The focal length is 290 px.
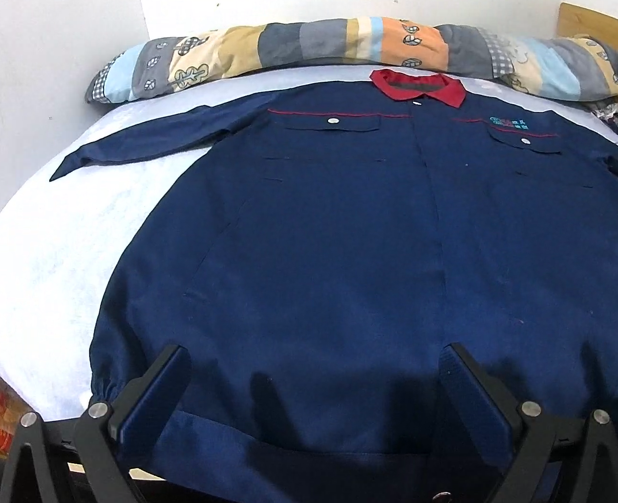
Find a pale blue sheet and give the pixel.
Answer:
(52, 254)

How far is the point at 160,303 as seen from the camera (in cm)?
18.2

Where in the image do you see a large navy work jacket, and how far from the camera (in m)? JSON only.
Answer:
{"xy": [377, 244], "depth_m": 0.201}

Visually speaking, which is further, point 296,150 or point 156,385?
point 296,150

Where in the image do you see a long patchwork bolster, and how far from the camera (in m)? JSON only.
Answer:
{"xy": [353, 43], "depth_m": 0.531}

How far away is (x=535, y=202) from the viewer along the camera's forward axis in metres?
0.212

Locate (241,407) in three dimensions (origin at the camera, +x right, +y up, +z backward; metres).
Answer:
(-0.036, -0.081, -0.137)

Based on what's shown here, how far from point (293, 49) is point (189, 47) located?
288 millimetres

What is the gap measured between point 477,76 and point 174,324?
0.725 meters

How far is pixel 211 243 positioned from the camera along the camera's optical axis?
21.5 cm

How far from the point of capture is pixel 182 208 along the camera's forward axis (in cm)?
24.4

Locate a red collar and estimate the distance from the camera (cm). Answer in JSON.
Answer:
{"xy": [417, 84], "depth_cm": 39.9}

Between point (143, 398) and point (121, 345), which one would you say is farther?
point (121, 345)

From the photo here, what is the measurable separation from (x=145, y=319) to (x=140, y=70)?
80.9 centimetres

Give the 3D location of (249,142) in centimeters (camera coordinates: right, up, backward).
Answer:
(-6.8, 12.5, -31.8)

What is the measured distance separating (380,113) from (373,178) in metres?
0.146

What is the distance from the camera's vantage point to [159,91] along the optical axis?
0.632 m

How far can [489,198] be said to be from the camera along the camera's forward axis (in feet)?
0.727

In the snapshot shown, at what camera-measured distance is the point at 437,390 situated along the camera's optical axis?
0.130 meters

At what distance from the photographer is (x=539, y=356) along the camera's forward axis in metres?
0.127

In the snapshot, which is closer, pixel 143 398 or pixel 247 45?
pixel 143 398
